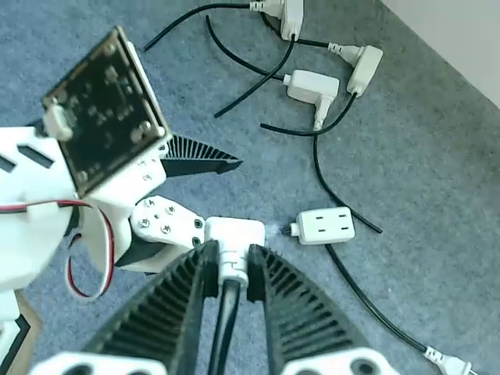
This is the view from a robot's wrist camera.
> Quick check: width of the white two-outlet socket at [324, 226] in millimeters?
32 mm.
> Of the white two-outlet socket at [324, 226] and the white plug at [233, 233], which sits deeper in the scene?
The white two-outlet socket.
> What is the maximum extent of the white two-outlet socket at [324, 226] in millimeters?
57 mm.
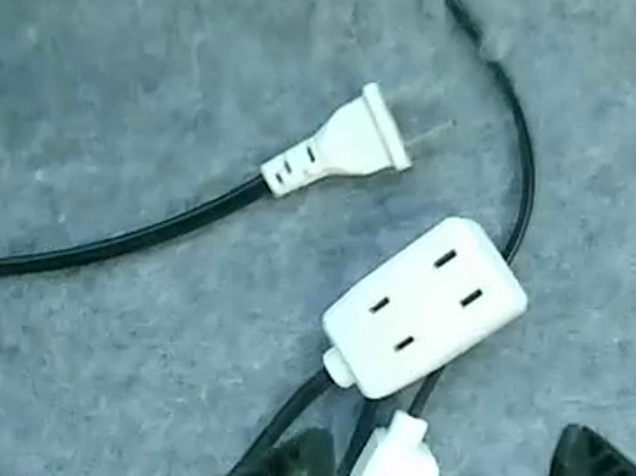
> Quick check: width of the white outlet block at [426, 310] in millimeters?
31 mm.
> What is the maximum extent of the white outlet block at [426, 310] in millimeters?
51 mm.
